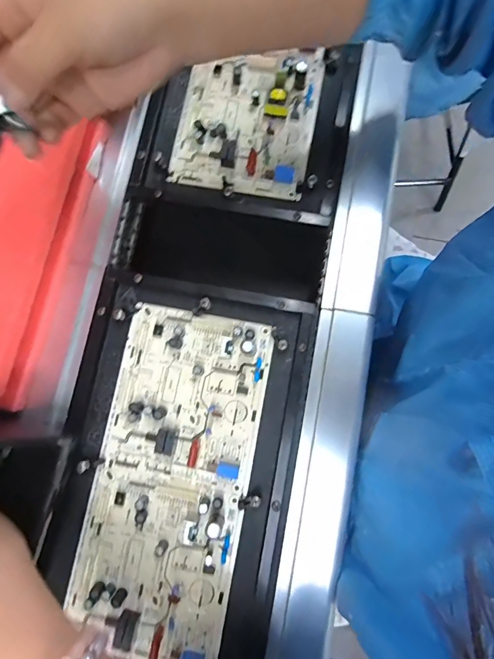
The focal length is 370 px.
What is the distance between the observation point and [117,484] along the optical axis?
311 mm

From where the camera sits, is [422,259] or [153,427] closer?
[153,427]

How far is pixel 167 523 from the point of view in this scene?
12.03 inches

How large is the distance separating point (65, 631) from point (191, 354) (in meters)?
0.20

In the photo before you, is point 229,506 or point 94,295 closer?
point 229,506

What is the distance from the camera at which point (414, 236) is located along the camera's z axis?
111.9cm

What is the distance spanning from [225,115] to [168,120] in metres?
0.06

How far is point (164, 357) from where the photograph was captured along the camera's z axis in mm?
328

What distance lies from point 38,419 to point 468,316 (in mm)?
349

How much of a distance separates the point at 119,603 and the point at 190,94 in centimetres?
45.9

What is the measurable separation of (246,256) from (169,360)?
0.16 m

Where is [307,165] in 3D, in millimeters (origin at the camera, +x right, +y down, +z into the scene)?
(58, -156, 350)

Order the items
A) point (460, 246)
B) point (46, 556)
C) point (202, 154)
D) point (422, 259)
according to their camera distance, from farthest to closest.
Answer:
point (422, 259) > point (202, 154) > point (46, 556) > point (460, 246)

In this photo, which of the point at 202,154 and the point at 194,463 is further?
the point at 202,154

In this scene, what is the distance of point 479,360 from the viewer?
0.796ft

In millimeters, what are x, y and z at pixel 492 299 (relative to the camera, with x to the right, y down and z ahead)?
(157, -19, 234)

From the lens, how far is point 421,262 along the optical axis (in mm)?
551

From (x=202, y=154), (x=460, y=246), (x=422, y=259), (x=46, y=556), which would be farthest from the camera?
(x=422, y=259)

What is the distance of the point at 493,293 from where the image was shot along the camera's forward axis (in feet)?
0.77

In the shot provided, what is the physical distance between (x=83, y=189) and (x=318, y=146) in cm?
22.5

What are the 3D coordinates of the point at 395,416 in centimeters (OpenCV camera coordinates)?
(12.1, 7.1, 29.9)

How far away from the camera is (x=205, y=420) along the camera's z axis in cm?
31.9

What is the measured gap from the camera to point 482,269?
237 millimetres
